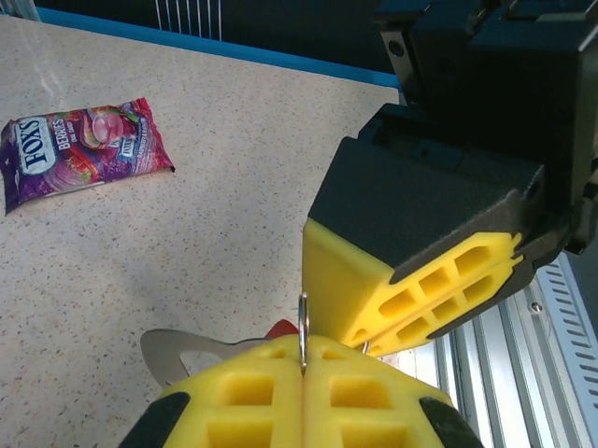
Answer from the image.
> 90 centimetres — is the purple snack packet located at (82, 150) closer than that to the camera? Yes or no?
Yes
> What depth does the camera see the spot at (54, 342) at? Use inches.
10.9
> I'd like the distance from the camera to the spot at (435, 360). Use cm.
30.7
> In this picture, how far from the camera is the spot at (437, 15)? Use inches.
3.7
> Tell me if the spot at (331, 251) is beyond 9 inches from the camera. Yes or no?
No
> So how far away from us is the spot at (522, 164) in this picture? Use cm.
9.1
